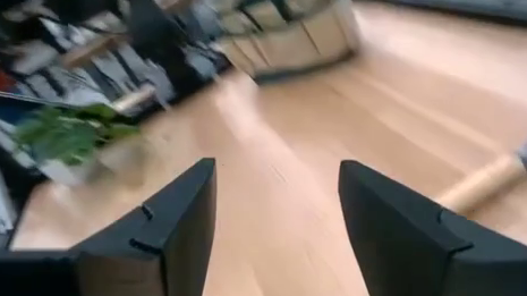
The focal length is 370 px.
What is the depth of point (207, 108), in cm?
60.9
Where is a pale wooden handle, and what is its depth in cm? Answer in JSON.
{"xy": [492, 178], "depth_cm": 27.4}
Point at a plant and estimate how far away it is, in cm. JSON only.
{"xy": [61, 134], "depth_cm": 53.1}
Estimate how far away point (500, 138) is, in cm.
30.1
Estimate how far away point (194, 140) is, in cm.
54.2
